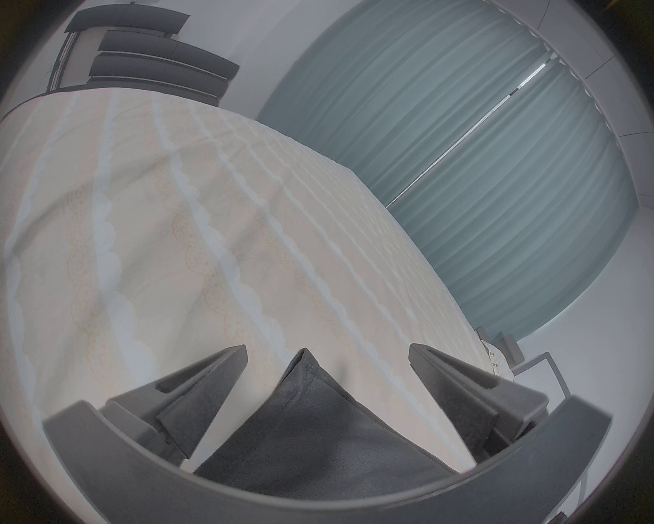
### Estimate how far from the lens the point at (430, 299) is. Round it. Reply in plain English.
The camera is 47 cm from the point at (430, 299).

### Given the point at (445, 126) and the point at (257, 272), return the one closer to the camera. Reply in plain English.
Should be the point at (257, 272).

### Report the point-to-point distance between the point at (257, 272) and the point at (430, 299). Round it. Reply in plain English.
Roughly 50 cm.

